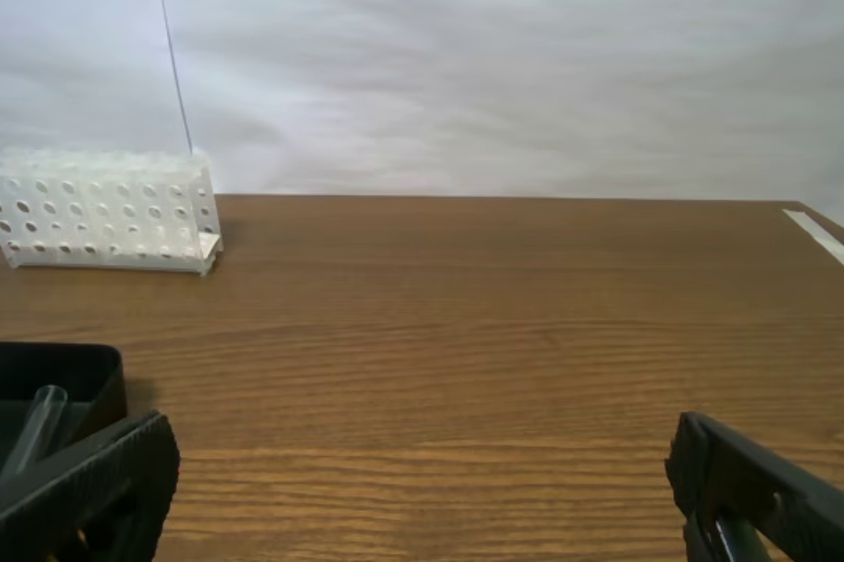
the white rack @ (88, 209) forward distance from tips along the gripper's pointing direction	30 cm.
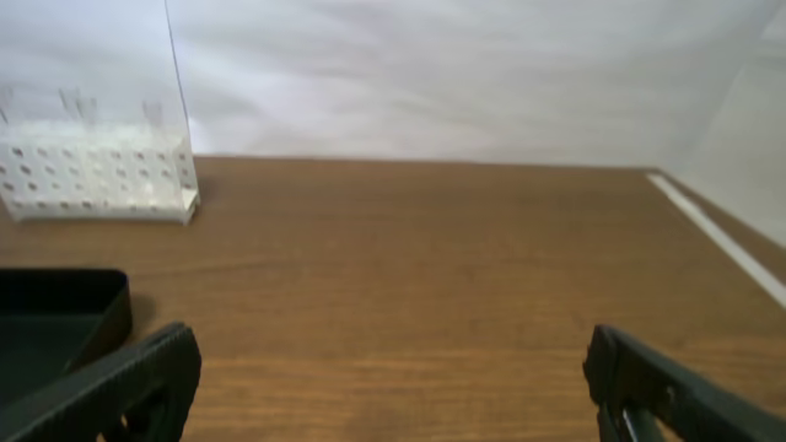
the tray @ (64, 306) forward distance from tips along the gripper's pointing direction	14 cm.
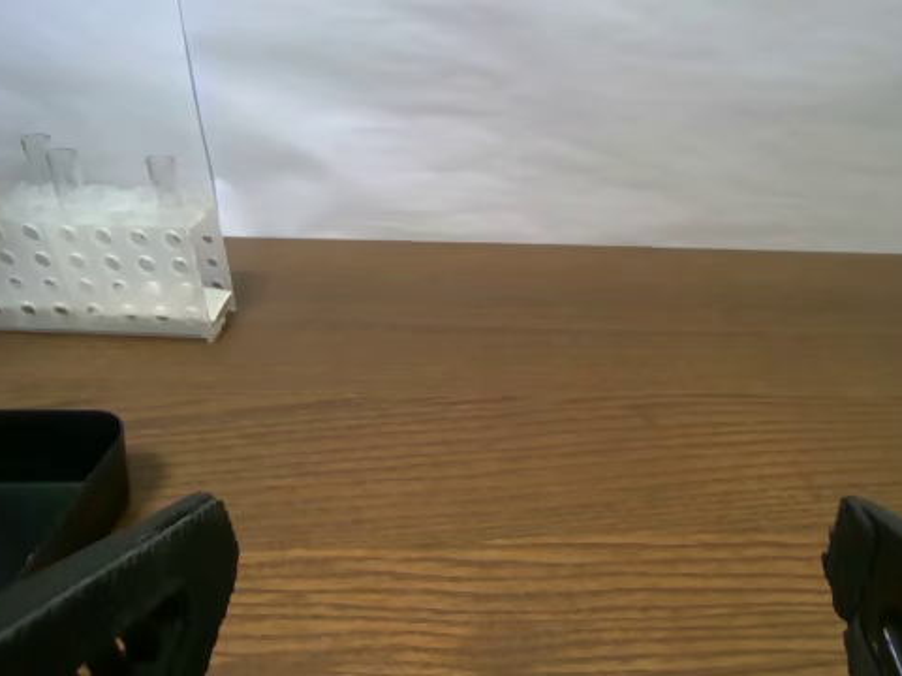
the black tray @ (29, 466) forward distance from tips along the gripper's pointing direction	14 cm.
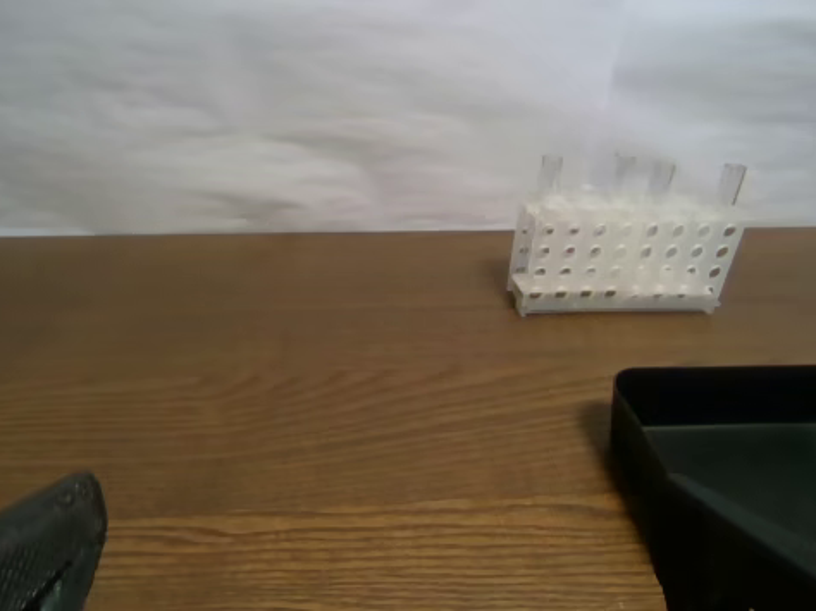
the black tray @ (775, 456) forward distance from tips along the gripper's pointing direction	20 cm.
